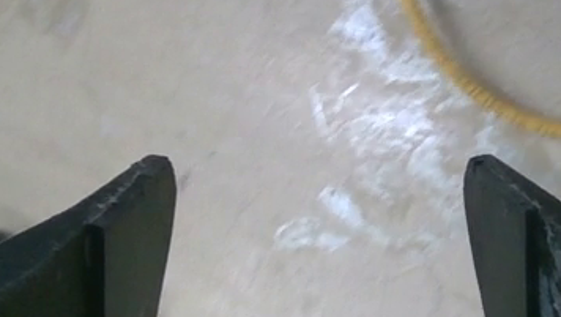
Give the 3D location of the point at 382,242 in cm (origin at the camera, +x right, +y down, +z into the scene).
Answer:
(4.0, 3.2, 26.9)

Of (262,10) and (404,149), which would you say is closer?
(404,149)

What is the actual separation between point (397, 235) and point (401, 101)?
0.05 metres

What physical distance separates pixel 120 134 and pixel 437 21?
0.527ft

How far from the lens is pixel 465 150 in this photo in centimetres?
25.1

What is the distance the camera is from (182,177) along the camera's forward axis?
31.4 cm

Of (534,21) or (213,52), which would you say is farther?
(213,52)

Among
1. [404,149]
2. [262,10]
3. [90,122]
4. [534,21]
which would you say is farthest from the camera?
[90,122]

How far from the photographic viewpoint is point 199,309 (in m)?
0.31

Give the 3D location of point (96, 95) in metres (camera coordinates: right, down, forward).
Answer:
(-0.089, -0.031, 0.338)

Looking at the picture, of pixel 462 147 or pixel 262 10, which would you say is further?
pixel 262 10

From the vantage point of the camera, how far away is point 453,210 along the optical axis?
255 mm

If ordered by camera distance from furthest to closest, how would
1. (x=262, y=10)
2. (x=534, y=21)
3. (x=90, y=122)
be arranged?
(x=90, y=122) → (x=262, y=10) → (x=534, y=21)

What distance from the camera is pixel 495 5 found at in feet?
0.80

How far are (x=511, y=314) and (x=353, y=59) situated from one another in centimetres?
17.1

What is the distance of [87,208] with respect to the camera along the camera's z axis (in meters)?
0.11

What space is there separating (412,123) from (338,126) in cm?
3.1

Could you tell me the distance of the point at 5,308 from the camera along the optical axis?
0.07 meters

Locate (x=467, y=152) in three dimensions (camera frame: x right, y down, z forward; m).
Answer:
(0.069, -0.002, 0.251)

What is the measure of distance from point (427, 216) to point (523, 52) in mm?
71

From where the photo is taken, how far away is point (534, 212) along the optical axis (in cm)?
10.5

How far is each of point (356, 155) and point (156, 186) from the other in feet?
0.49

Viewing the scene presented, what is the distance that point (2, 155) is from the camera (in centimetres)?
37.1
